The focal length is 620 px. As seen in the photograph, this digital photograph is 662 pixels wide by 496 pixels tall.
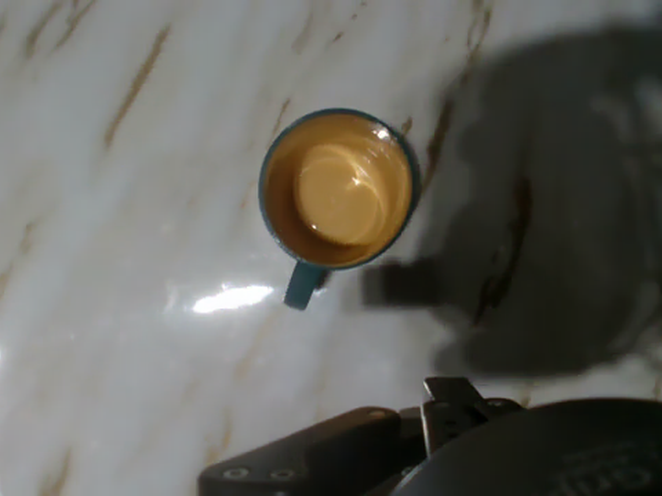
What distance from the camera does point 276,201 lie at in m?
0.354

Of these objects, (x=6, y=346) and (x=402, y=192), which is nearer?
(x=402, y=192)

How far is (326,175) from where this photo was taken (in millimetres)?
419

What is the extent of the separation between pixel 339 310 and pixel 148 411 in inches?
5.69

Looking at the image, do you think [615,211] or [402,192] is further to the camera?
[615,211]

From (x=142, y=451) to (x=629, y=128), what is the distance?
1.303ft

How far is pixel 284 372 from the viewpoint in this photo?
423mm

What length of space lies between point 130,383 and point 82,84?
7.93 inches

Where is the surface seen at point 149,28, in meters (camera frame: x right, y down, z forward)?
(-0.121, -0.146, 0.420)

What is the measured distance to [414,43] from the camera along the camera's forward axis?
42.5cm

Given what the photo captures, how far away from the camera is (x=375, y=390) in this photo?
0.425 meters

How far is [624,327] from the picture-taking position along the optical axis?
16.86 inches

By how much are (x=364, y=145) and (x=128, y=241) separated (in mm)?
170

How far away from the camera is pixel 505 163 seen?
426 mm

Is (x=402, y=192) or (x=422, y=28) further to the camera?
(x=422, y=28)

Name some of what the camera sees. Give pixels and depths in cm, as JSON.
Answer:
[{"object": "handle", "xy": [301, 288], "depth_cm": 33.9}]

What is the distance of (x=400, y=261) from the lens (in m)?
0.425

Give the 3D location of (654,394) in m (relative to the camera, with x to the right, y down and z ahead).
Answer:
(0.224, 0.102, 0.429)
